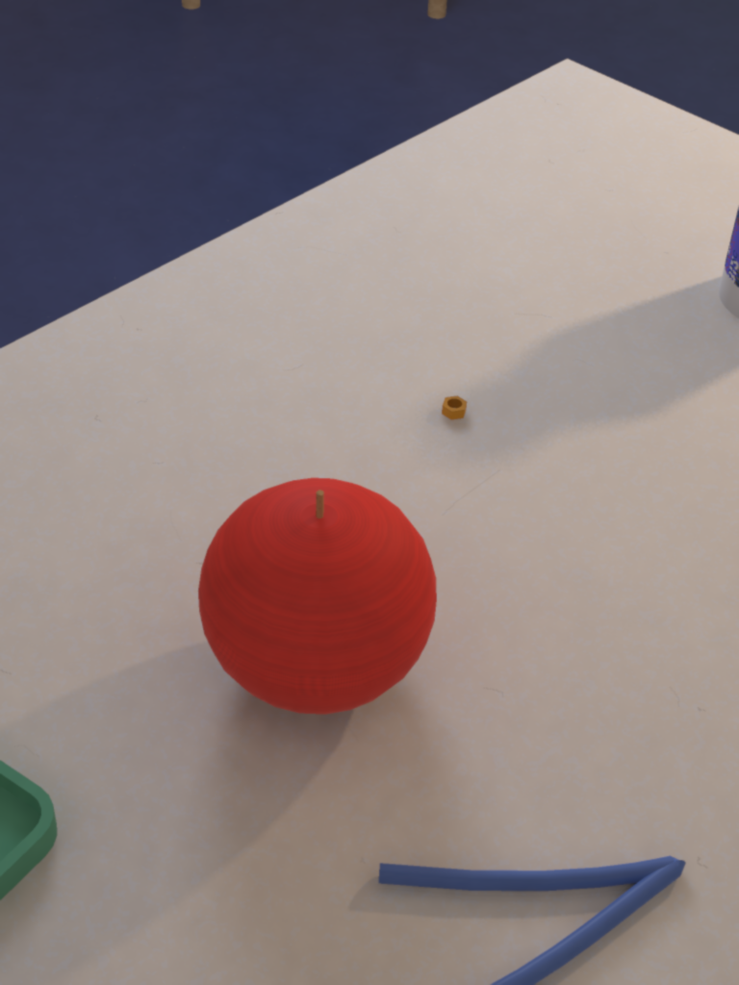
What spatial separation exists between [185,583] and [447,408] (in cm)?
14.4

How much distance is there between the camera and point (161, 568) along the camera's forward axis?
1.858 ft

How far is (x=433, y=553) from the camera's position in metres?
0.578

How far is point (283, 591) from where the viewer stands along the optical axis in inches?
18.52

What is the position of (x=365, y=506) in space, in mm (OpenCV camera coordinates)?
(-1, 5, 491)

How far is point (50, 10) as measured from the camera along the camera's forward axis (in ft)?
7.480

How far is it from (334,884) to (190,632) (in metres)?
0.117

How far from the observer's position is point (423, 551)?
0.498 meters

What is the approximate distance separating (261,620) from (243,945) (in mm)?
99

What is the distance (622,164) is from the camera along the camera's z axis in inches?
31.34

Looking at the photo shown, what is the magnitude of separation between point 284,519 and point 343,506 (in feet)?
0.066

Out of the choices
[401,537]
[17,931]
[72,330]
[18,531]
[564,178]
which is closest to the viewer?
[17,931]

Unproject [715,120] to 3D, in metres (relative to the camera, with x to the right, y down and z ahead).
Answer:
(0.488, -0.524, 2.107)

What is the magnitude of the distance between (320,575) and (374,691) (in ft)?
0.155

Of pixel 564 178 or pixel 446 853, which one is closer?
pixel 446 853

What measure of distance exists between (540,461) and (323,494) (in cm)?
16.7

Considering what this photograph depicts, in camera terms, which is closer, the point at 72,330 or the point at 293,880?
the point at 293,880

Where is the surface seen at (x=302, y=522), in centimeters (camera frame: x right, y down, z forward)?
(-2.2, 1.0, 48.1)

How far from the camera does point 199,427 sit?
2.057 feet

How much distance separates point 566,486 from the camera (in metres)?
0.609

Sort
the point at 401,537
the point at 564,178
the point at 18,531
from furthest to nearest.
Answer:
the point at 564,178, the point at 18,531, the point at 401,537

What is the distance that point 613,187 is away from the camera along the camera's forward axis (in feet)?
2.557
